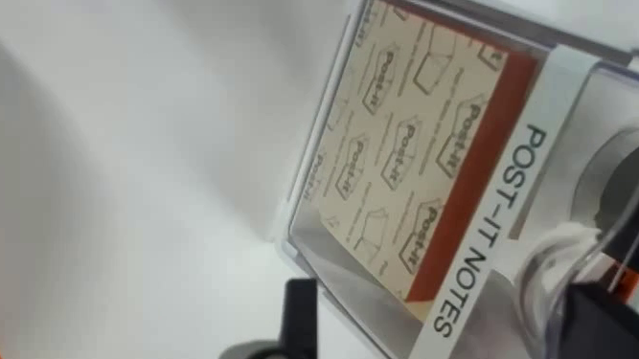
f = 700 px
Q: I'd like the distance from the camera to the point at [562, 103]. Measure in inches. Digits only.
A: 6.8
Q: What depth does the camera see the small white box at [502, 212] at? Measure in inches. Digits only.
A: 7.3
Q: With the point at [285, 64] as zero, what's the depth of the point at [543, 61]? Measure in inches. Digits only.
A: -2.7
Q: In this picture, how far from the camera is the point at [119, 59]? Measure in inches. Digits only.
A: 8.4
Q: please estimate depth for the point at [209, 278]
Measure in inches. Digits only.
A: 10.6
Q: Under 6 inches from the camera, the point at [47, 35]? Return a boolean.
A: False
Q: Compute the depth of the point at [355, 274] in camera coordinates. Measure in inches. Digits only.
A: 9.1
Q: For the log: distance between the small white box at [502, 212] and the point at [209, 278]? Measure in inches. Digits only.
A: 5.0
